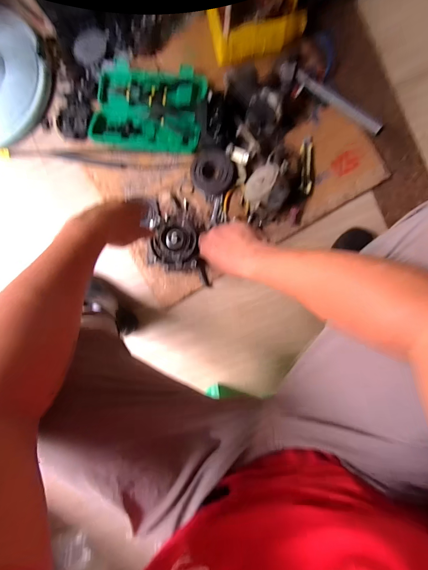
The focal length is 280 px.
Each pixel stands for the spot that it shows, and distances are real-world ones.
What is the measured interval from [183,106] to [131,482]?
823 mm

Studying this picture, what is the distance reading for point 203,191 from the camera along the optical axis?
755 millimetres

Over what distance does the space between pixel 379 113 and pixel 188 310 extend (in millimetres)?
726

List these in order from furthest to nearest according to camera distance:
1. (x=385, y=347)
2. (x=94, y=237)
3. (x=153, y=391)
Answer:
(x=153, y=391), (x=94, y=237), (x=385, y=347)

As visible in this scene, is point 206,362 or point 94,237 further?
point 206,362

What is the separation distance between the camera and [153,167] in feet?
2.530

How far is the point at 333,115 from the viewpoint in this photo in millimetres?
728

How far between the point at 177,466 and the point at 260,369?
1.561ft

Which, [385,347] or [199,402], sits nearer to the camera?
[385,347]

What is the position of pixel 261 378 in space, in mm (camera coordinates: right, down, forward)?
(139, 270, 805)

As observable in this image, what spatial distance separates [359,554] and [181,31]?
105.3 cm

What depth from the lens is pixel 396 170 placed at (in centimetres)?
73.8

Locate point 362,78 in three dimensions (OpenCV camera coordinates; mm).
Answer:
(394, -548, 737)

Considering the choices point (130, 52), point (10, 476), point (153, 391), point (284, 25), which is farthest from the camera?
point (130, 52)

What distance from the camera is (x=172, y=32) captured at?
75.1 cm

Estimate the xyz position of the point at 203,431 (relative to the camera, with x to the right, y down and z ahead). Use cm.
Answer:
(-1.5, 21.1, 40.1)

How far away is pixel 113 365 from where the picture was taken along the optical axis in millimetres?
368

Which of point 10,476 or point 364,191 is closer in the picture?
point 10,476

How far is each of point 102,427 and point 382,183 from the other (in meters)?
0.816

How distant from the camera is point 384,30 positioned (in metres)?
0.839

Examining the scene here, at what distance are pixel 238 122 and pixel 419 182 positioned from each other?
0.499 metres

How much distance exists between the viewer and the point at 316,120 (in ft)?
2.415

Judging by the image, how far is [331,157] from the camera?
736 millimetres
